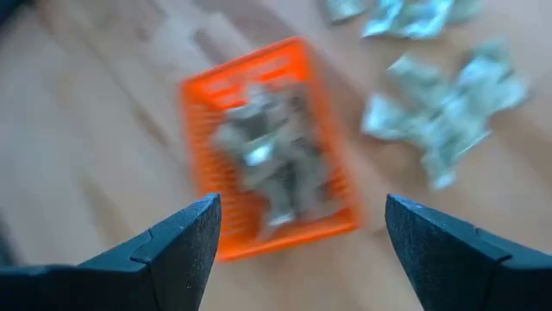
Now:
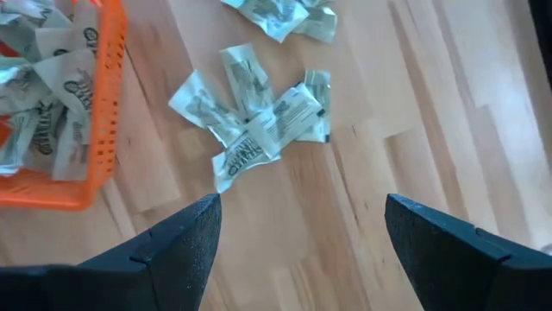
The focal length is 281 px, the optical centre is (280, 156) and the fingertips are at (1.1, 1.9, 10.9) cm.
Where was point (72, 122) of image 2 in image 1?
[302, 171]
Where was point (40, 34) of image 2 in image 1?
[270, 113]
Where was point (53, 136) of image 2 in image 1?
[292, 189]
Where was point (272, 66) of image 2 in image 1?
[437, 61]
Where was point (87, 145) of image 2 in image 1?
[323, 185]
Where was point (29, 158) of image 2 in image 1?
[294, 207]
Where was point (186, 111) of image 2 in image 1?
[382, 128]
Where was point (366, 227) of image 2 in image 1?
out of view
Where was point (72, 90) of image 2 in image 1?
[294, 146]
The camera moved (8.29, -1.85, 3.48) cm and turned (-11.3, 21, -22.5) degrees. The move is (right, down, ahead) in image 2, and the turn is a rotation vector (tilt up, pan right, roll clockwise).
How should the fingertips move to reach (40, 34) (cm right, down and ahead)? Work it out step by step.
Match in image 1: (270, 113)
Lens distortion: small
With the camera's turn undone = (270, 113) rotated by (11.3, -21, 22.5) degrees = (192, 27)
Disparity in x = 192 - 40 = 152 px
Pixels from centre = 192 - 280 = -88 px
Depth = (focal length * move right - pixels from centre * move ahead) / disparity = (281 * 8.29 - (-88) * 3.48) / 152 = (2329.49 - (-306.24)) / 152 = 2635.73 / 152 = 17.3 cm
Right of the camera ~ -15.0 cm
Down from the camera ~ -7.7 cm
Offset = (right, down, depth) - fingertips = (-15.0, -7.7, 17.3) - (1.1, 1.9, 10.9) = (-16.1, -9.6, 6.4) cm
Between the fingers? no
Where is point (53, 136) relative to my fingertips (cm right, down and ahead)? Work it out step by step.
Match in image 1: (292, 189)
Lens distortion: small
With the camera's turn undone = (292, 189) rotated by (11.3, -21, 22.5) degrees = (185, 116)
Disparity in x = 185 - 53 = 132 px
Pixels from centre = 185 - 280 = -95 px
Depth = (focal length * move right - pixels from centre * move ahead) / disparity = (281 * 8.29 - (-95) * 3.48) / 132 = (2329.49 - (-330.6)) / 132 = 2660.09 / 132 = 20.2 cm
Right of the camera ~ -16.6 cm
Down from the camera ~ -1.4 cm
Offset = (right, down, depth) - fingertips = (-16.6, -1.4, 20.2) - (1.1, 1.9, 10.9) = (-17.7, -3.3, 9.3) cm
Between the fingers? no
